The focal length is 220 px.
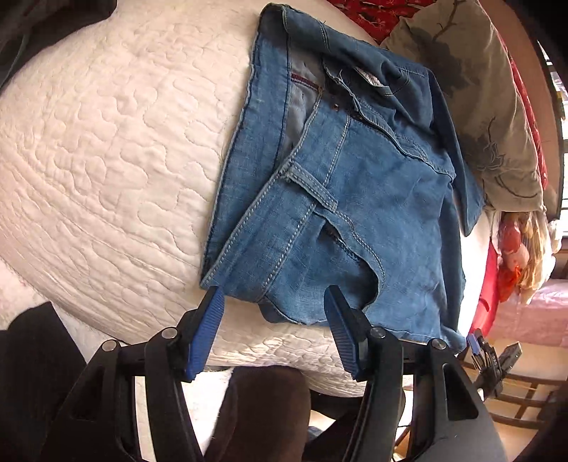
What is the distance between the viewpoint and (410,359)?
6.0 cm

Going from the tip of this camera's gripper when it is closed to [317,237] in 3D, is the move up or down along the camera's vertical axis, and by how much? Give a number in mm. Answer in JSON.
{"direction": "up", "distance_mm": 31}

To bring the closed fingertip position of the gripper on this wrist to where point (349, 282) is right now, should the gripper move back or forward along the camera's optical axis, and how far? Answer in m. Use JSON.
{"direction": "forward", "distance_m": 0.029}

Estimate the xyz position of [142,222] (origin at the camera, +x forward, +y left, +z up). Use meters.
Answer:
(0.115, 0.082, 0.007)

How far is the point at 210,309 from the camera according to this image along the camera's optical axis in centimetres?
9.2

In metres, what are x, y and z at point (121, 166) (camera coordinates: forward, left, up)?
(0.105, 0.096, 0.041)

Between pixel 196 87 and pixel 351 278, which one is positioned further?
pixel 351 278

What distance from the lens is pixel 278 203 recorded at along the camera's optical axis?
132 mm

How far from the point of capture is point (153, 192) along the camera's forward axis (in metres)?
0.115

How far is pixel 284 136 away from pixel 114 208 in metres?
0.121

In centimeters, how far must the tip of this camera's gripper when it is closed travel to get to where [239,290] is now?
2.3

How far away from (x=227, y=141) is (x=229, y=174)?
0.074 feet

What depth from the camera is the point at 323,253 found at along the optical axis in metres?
0.148

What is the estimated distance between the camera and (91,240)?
0.337 ft

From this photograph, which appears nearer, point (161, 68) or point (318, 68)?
point (161, 68)

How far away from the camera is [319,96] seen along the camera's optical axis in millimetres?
145

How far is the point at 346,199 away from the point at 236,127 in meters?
0.093

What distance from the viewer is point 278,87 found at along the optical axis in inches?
5.22

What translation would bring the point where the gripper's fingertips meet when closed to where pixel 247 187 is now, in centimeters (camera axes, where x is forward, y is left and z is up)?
(0.2, 1.7, 6.3)

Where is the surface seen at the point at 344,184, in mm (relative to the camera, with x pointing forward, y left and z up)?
(154, -51, 36)

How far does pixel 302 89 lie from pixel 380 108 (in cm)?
8.3

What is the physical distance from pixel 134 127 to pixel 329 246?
0.155 metres

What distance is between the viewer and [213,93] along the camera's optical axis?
0.122m

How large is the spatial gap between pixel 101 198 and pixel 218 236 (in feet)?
0.271
